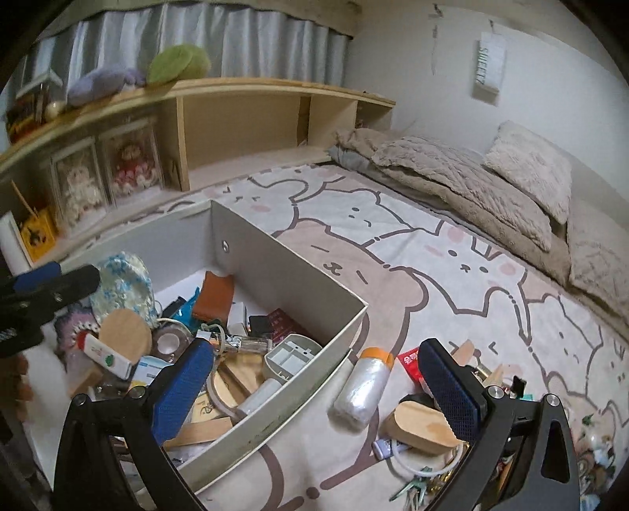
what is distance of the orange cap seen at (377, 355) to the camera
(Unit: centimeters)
25.2 cm
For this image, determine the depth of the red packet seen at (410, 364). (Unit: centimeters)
28.6 cm
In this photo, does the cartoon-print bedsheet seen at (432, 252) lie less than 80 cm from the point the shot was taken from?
Yep
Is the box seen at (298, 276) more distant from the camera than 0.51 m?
Nope
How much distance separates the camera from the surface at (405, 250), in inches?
19.2 in
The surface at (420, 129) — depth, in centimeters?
97.1 cm
